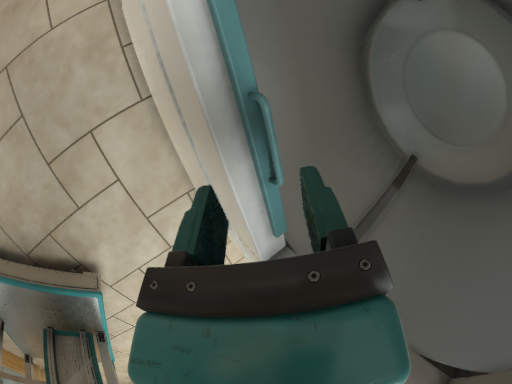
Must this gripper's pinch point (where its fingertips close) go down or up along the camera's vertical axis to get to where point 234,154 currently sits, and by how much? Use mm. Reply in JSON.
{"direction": "up", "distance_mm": 43}

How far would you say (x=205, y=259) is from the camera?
3.65 inches

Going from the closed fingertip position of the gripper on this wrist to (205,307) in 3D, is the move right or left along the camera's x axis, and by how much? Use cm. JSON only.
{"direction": "left", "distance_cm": 2.0}

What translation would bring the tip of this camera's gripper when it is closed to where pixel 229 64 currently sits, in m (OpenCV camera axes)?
(-0.026, -0.113, 0.012)

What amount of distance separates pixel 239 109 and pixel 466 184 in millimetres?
668

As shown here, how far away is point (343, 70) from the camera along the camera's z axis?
0.402 meters

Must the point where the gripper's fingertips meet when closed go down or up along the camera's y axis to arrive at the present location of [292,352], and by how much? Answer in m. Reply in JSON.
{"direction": "down", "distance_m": 0.039}

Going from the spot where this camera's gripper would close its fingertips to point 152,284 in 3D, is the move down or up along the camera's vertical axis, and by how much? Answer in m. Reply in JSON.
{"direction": "down", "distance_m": 0.033}

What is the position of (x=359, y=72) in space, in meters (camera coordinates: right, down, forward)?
(0.302, -0.348, 0.443)

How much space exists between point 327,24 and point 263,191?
364 mm

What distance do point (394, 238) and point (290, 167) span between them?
28.5cm

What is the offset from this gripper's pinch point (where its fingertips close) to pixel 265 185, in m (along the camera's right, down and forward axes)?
(0.008, -0.012, 0.097)

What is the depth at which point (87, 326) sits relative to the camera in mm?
410

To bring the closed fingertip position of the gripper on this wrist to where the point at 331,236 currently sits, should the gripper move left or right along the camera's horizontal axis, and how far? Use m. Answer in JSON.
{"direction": "right", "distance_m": 0.027}

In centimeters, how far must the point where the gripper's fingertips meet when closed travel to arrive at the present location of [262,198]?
12.7

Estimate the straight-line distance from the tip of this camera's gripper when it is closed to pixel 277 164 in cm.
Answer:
7.2

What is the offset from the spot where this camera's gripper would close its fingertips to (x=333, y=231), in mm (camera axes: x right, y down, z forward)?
(28, 12, -57)

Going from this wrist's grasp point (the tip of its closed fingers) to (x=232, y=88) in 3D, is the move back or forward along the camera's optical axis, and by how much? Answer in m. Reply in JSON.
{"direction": "forward", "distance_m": 0.031}

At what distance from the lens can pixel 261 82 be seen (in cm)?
30.1

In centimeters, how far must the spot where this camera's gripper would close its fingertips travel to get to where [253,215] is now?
13.4
